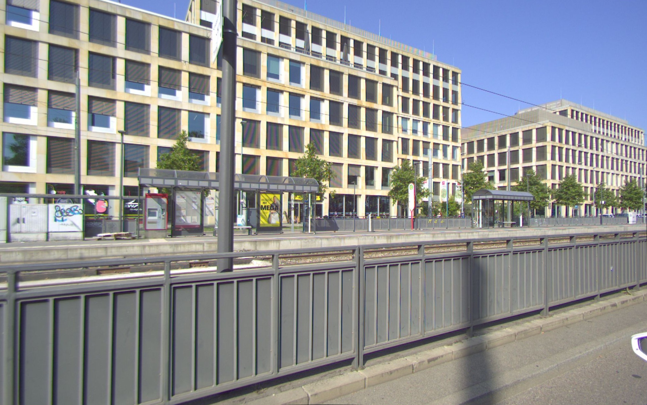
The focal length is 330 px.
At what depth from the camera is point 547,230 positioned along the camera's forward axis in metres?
24.6

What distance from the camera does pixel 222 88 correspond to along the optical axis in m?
2.37

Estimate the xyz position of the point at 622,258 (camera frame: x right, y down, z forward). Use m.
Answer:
(4.82, 0.83, 5.39)

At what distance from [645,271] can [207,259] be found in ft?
33.3

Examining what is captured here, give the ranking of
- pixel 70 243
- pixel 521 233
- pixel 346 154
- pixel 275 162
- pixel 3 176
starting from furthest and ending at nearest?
pixel 346 154 > pixel 275 162 > pixel 3 176 > pixel 521 233 > pixel 70 243

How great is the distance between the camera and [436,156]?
66.2 metres

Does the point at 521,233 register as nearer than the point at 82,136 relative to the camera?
Yes

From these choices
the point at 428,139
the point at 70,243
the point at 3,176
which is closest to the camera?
the point at 70,243

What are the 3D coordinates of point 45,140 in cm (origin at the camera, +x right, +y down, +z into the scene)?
(-2333, -517, 2759)

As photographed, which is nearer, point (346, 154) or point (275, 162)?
point (275, 162)

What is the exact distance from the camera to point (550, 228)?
24887 millimetres

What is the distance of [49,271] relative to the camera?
323 inches

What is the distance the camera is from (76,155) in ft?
80.1

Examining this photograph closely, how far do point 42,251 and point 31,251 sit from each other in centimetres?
25

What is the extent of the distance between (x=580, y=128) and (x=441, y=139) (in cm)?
3398

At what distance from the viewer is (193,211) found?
1619cm

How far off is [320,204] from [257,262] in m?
30.9

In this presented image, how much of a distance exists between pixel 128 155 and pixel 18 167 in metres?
7.77

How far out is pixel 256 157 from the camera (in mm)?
36614

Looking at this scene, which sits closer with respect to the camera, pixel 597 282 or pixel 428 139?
pixel 597 282

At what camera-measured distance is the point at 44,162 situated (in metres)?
27.5

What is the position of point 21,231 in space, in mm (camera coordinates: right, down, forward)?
(-11849, 998, 12925)

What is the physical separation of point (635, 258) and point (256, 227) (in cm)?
1503
